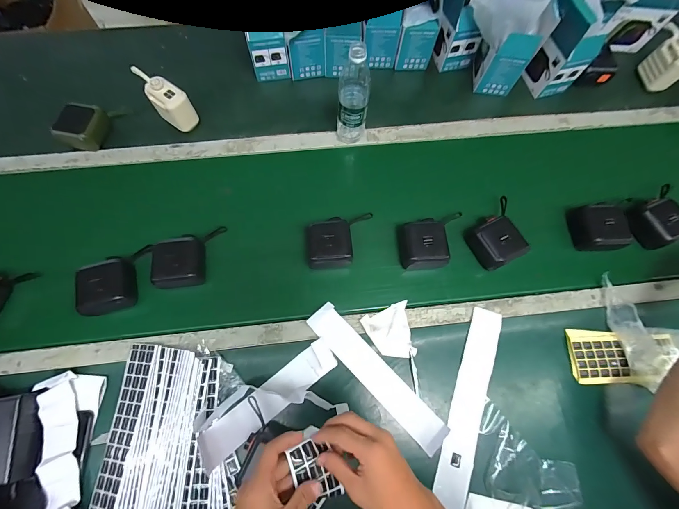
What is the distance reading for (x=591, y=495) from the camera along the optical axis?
518 mm

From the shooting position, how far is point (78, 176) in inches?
27.70

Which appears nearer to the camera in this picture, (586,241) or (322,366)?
(322,366)

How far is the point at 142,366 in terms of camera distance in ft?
1.841

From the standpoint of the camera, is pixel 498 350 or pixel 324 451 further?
pixel 498 350

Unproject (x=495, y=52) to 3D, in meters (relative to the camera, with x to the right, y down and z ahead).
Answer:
(0.345, -0.446, 0.682)

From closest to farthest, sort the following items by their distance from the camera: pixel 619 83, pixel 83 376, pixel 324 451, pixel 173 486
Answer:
pixel 324 451
pixel 173 486
pixel 83 376
pixel 619 83

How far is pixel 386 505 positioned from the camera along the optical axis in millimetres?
332

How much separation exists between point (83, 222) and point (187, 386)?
0.477 metres

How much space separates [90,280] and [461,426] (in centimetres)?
72.9

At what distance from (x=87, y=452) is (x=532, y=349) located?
0.819 metres

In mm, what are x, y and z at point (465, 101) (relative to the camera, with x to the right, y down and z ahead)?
(328, -396, 801)

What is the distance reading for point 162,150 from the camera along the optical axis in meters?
0.721

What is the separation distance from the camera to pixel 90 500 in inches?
19.59

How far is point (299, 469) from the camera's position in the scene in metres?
0.368

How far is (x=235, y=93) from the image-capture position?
75.7 centimetres

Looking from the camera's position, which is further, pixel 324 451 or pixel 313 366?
pixel 313 366

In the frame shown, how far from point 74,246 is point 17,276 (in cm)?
11.1

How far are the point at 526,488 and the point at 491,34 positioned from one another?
0.861 metres

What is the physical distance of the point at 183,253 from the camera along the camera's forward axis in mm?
610

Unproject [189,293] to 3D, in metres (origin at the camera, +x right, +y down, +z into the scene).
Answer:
(-0.307, 0.080, 0.632)

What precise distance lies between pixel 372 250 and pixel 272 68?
539 mm

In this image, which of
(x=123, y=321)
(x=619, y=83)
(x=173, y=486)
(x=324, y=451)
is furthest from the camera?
(x=619, y=83)
